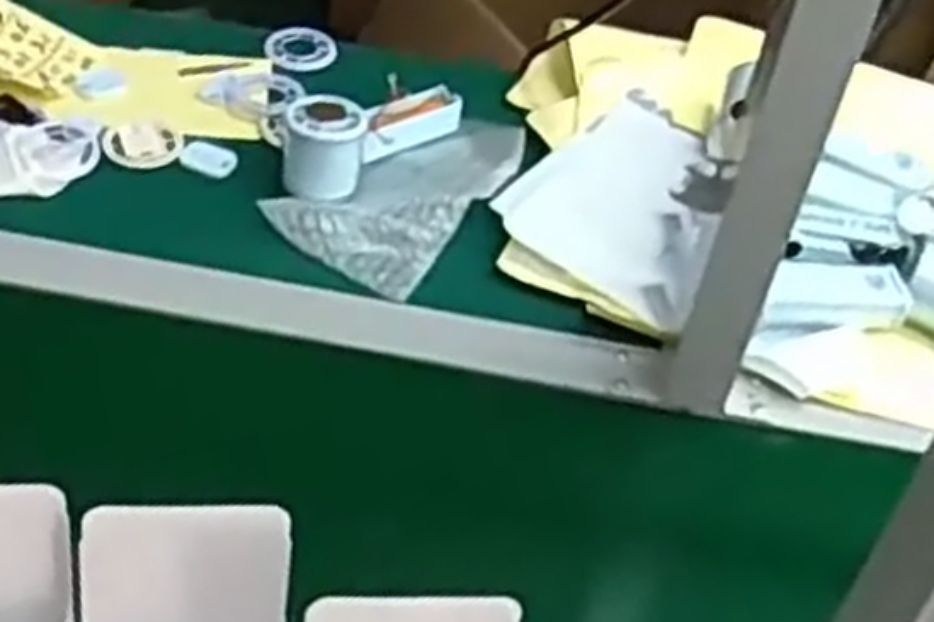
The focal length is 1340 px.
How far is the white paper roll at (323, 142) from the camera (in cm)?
93.4
